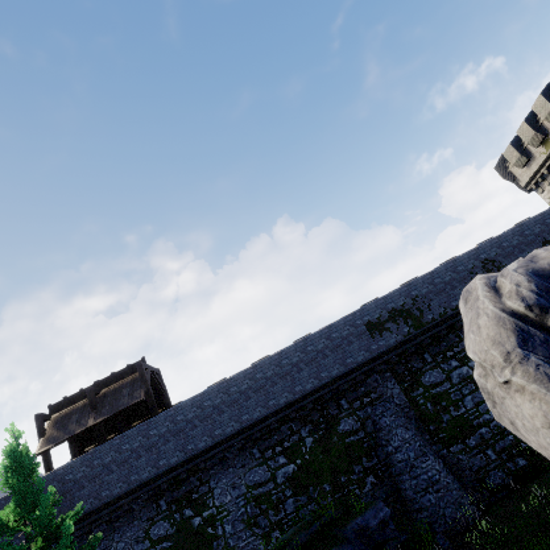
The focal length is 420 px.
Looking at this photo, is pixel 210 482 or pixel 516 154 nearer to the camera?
pixel 210 482

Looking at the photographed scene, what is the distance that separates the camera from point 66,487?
2187 cm

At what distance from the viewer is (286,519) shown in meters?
20.8

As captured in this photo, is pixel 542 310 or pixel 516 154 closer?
pixel 542 310

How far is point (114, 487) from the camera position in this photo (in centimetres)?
2163

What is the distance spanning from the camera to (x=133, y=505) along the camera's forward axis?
21.7m

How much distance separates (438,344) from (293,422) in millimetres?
8573

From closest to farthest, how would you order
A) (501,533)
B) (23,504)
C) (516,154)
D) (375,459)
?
1. (23,504)
2. (501,533)
3. (375,459)
4. (516,154)

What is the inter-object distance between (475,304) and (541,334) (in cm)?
78

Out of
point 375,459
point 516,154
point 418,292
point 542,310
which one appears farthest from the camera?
point 516,154

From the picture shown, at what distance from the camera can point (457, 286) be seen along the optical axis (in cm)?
2310

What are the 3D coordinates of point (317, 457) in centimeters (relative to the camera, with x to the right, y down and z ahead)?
(208, 873, 2152)

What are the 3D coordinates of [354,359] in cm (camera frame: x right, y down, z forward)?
(413, 427, 2241)

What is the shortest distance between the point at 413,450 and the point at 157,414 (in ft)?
42.7

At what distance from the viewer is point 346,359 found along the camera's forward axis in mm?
22441

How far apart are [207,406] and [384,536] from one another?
32.3 feet

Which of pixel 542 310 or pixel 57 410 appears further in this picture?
pixel 57 410

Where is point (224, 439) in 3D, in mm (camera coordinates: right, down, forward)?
(-2457, 8016, 21784)

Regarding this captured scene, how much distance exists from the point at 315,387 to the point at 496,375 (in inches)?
743

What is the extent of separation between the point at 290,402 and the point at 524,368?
19.2 m

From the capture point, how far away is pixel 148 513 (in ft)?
70.6

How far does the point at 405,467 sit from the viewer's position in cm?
1990

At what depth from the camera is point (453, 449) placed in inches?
825
